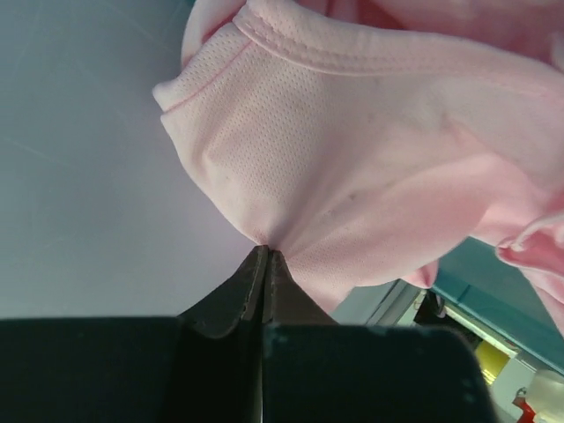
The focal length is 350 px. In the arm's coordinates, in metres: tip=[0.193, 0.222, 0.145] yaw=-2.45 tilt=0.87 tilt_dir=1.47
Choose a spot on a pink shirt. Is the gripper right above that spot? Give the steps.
Pink shirt: pixel (384, 140)
Where the gripper would land: (286, 234)
Error right in the image ≈ 0.005 m
Error up in the image ≈ 0.022 m
Image right, in the arm's axes = (cos(yaw), sin(yaw)) = (cos(-2.45), sin(-2.45)) = (-0.770, -0.638)
Image up, in the arm's axes = (-sin(yaw), cos(yaw)) = (0.638, -0.770)
Move = error right × image right + error up × image up = 0.005 × (-0.770, -0.638) + 0.022 × (0.638, -0.770) = (0.010, -0.020) m
New position = tip + move = (0.193, 0.222) + (0.010, -0.020) = (0.203, 0.202) m
Distance to move = √(0.010² + (-0.020)²) = 0.022 m
Lined up (within 0.02 m)? 0.022 ≥ 0.02, so no
